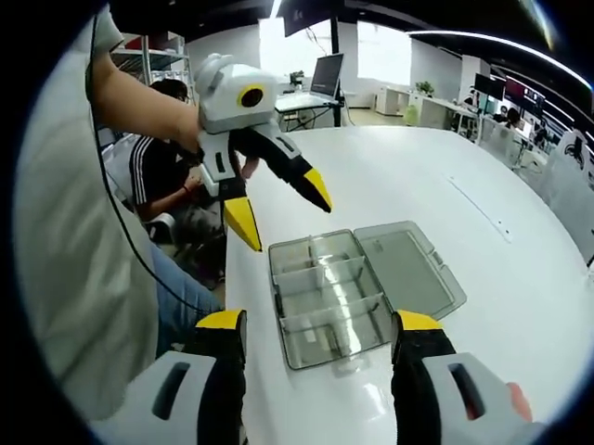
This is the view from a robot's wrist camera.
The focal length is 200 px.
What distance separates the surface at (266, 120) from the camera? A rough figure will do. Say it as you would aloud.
nineteen centimetres

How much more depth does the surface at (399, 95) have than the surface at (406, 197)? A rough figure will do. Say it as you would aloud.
three hundred two centimetres

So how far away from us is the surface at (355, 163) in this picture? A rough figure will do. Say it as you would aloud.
fifty-one centimetres

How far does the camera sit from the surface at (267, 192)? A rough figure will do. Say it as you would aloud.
forty-three centimetres

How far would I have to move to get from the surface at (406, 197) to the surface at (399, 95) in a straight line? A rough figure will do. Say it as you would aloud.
four hundred fifty-eight centimetres

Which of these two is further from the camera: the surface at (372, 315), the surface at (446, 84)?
the surface at (446, 84)

